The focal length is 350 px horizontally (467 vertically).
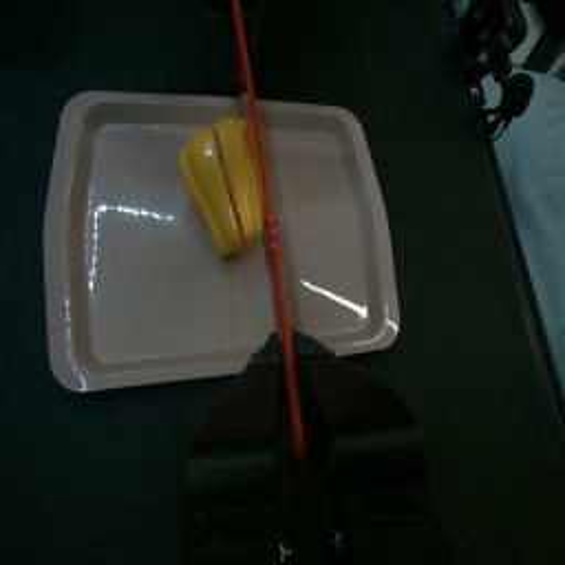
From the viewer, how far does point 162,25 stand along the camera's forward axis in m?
0.25

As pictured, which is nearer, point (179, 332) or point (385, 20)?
point (179, 332)

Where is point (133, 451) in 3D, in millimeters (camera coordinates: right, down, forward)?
(-78, 65, 179)

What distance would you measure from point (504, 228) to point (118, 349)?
11.44 inches

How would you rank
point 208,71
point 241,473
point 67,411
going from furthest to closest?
1. point 208,71
2. point 67,411
3. point 241,473

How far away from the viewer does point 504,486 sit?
223 mm

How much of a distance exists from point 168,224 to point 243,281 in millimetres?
53

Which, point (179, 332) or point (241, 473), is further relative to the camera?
point (179, 332)

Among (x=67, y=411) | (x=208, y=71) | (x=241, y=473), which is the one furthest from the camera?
(x=208, y=71)

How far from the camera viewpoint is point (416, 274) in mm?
248

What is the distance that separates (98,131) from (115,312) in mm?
89

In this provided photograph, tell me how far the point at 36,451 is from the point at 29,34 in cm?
19.5

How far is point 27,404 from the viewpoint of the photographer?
173 millimetres

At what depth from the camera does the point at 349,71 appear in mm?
279

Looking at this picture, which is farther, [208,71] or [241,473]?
[208,71]

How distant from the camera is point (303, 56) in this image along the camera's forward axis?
0.889 feet

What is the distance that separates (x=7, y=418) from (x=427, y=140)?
311 mm

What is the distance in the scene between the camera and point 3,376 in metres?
0.17

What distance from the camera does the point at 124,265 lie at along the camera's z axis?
0.658 feet

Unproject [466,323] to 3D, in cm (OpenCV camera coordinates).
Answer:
(13.2, 2.1, 24.8)

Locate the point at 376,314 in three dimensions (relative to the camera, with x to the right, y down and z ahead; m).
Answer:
(0.061, 0.014, 0.227)

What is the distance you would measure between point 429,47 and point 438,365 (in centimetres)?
21.8

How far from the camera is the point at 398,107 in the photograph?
0.28 m
